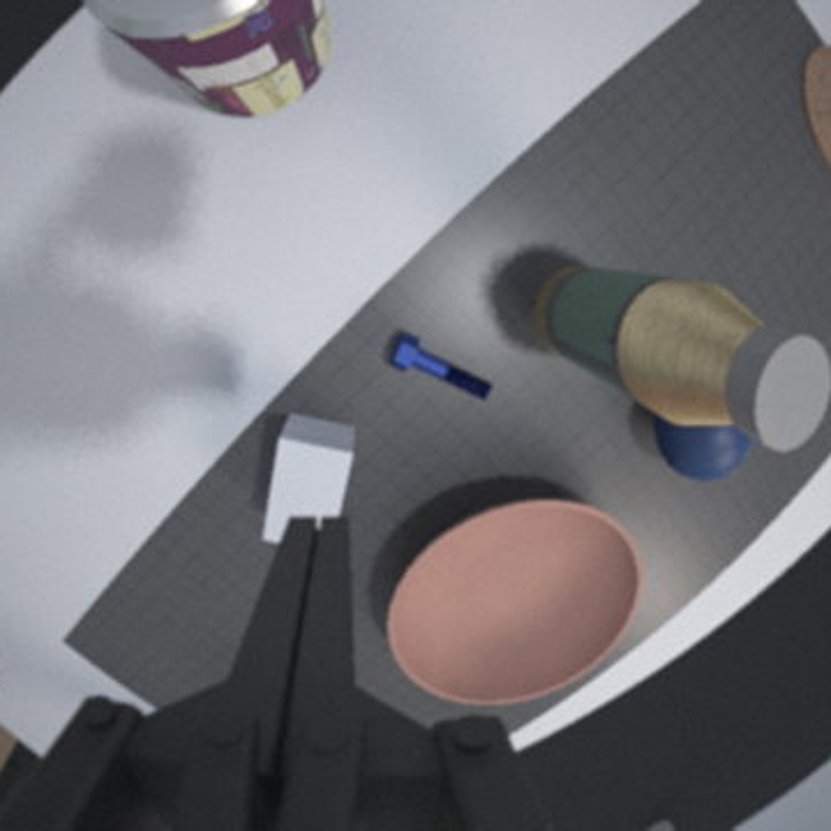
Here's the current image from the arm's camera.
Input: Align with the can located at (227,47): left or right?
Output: Left.
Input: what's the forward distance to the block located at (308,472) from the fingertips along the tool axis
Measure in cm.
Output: 12.1 cm.
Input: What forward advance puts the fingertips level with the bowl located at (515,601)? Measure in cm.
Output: 15.6 cm.
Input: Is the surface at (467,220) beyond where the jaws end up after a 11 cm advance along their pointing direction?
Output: Yes.
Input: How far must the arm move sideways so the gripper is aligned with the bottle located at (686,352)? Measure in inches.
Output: Right by 3.9 in.
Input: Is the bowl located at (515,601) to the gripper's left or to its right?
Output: Right.
